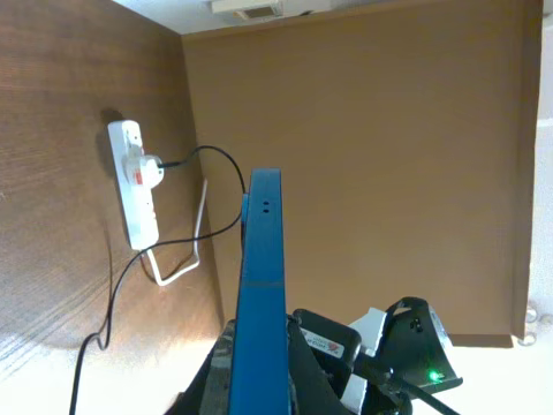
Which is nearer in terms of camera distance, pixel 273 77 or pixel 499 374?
pixel 273 77

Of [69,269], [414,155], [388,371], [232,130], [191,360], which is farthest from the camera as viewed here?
[232,130]

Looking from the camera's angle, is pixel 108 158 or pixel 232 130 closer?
pixel 108 158

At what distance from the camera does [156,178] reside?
1.913 ft

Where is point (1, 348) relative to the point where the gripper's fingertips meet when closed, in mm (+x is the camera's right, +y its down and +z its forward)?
(-262, 102, 256)

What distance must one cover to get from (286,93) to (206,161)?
26.7 cm

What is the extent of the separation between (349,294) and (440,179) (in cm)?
36.9

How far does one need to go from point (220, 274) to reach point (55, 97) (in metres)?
0.706

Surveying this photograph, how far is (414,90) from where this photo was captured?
0.849 m

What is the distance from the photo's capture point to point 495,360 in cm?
234.8

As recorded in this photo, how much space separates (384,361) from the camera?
0.915 feet

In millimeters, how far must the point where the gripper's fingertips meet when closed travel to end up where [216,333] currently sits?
968

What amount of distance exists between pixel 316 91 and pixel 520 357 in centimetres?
235.0

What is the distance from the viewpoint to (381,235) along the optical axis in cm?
94.0

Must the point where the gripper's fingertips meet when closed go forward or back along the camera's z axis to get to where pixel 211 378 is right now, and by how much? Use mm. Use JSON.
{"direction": "back", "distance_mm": 30}

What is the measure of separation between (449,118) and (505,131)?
123 millimetres

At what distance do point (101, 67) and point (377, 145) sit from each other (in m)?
0.606

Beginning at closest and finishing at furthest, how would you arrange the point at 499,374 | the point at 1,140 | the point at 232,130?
1. the point at 1,140
2. the point at 232,130
3. the point at 499,374

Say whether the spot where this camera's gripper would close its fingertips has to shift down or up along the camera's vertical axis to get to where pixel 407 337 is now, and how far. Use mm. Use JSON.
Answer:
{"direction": "down", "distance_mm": 63}

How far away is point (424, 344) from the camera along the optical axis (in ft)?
0.896

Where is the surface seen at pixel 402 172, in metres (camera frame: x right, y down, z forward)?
(0.300, -0.084, 0.896)

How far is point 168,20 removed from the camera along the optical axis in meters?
0.764

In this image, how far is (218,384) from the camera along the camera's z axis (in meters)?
0.064

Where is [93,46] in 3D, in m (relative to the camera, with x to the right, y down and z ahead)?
(-0.267, -0.235, 0.538)

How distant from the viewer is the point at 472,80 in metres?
0.824

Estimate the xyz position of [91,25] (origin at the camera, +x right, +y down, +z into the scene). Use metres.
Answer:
(-0.270, -0.265, 0.538)

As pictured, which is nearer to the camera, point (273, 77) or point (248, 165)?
point (273, 77)
